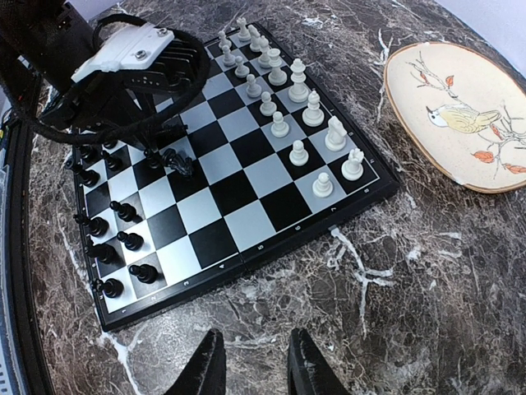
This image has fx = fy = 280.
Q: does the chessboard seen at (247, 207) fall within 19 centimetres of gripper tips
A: yes
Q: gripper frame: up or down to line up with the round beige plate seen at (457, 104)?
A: up
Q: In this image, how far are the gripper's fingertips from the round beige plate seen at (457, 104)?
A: 0.298 metres
